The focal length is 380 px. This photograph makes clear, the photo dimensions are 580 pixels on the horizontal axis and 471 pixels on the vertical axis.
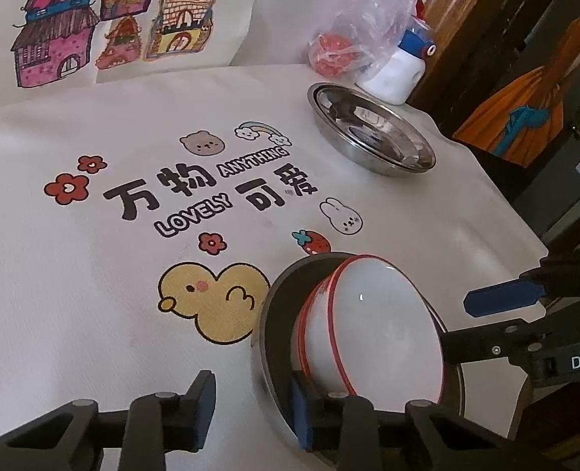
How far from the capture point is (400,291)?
0.167 meters

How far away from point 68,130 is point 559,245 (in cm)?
263.9

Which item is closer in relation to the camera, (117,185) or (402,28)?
(117,185)

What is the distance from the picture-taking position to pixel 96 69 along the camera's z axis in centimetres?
30.7

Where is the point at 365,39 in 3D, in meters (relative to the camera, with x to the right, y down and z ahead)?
(0.117, -0.295, 0.502)

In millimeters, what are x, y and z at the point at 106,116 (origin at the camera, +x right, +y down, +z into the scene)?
(-154, -108, 288)

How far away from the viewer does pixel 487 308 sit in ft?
0.756

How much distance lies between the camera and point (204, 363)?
0.187m

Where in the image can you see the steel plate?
(272,315)

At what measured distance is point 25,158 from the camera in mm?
221

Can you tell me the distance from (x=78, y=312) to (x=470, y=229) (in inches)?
16.77

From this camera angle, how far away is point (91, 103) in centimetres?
29.2

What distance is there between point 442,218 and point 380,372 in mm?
300

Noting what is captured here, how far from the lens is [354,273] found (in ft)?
0.522

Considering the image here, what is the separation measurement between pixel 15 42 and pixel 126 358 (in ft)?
0.886

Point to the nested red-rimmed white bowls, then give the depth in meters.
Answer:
[368, 326], 0.157 meters

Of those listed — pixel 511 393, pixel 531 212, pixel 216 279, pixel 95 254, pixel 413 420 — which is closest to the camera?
pixel 413 420

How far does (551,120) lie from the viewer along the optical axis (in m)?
1.054

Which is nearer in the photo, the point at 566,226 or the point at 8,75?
the point at 8,75
